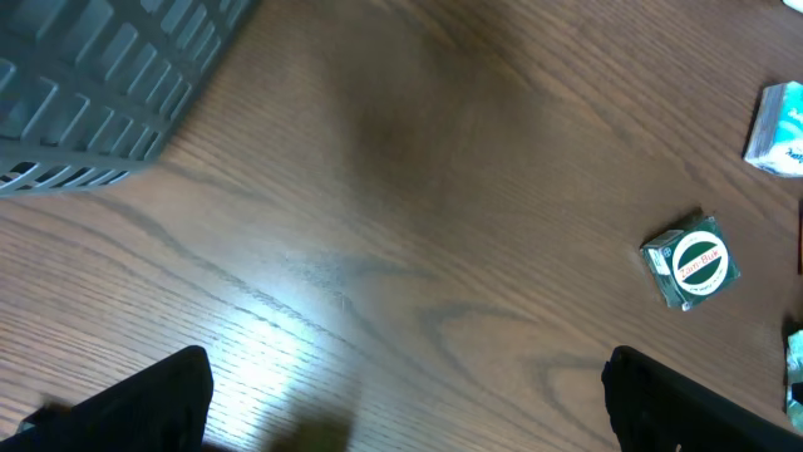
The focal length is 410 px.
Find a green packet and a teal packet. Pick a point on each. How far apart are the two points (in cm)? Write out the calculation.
Green packet: pixel (693, 265), depth ~ 35.2 cm
Teal packet: pixel (773, 155), depth ~ 35.7 cm
Gap in the image plane ~ 12.3 cm
Depth gap = 35.7 - 35.2 = 0.5 cm
Distance = sqrt(gap in the image plane**2 + depth gap**2) = sqrt(12.3**2 + 0.5**2) = 12.3 cm
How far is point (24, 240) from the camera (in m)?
0.295
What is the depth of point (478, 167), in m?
0.345
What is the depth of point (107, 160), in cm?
23.2
